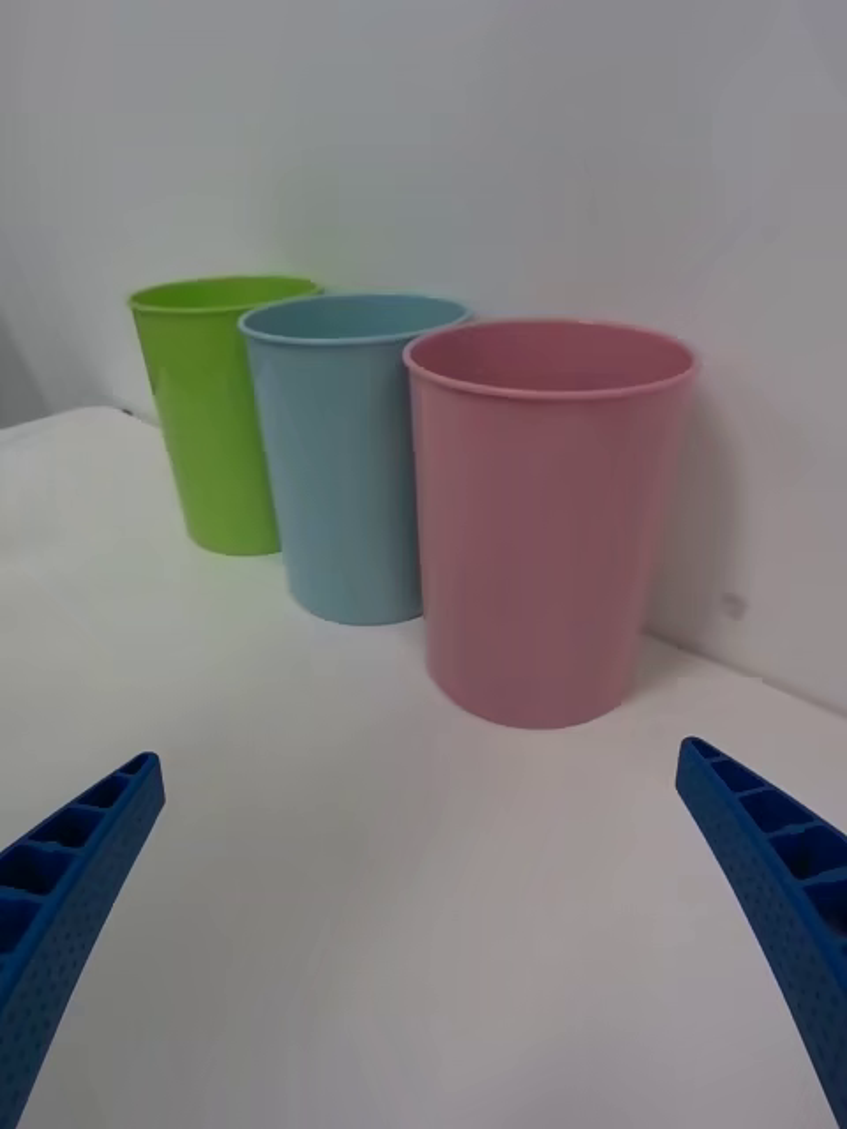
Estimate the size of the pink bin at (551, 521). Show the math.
True size: about 26.4 cm
Edge pixels: (549, 321), (549, 729)
Size in pixels = 729 - 321 = 408 px
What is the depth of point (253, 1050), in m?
0.290
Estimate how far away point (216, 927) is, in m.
0.339
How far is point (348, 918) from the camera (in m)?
0.341
